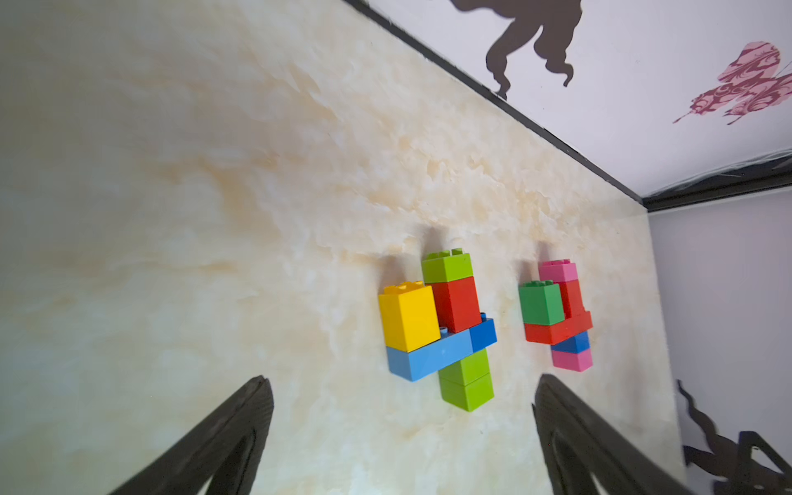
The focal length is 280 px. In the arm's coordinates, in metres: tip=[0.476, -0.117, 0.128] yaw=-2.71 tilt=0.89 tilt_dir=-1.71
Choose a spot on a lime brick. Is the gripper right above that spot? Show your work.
Lime brick: at (446, 265)
Where the gripper would land: (306, 353)
Gap right in the picture: about 0.101 m
Gap up in the picture: about 0.060 m
Picture right, in the arm's axes = (cos(yaw), sin(yaw)) = (cos(-2.71), sin(-2.71)) = (-0.908, -0.418)
Picture up, in the arm's axes = (-sin(yaw), cos(yaw)) = (0.418, -0.908)
Move = gap right * picture right + gap up * picture up = 0.101 * (-0.908, -0.418) + 0.060 * (0.418, -0.908) = (-0.067, -0.097) m
Target = tip + move = (0.476, -0.117) + (-0.067, -0.097) = (0.409, -0.214) m
Length of the move = sqrt((-0.067)^2 + (-0.097)^2) = 0.118 m
Lined up (within 0.02 m)? 0.118 >= 0.02, so no
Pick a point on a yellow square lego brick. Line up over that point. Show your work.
Yellow square lego brick: at (411, 325)
Where the gripper would land: (306, 353)
Gap right in the picture: about 0.065 m
Gap up in the picture: about 0.016 m
Picture right, in the arm's axes = (cos(yaw), sin(yaw)) = (cos(-2.71), sin(-2.71)) = (-0.908, -0.418)
Picture up, in the arm's axes = (-sin(yaw), cos(yaw)) = (0.418, -0.908)
Move = gap right * picture right + gap up * picture up = 0.065 * (-0.908, -0.418) + 0.016 * (0.418, -0.908) = (-0.052, -0.042) m
Target = tip + move = (0.476, -0.117) + (-0.052, -0.042) = (0.424, -0.159) m
Length of the move = sqrt((-0.052)^2 + (-0.042)^2) = 0.067 m
Lined up before moving (within 0.02 m)? 0.067 >= 0.02, so no
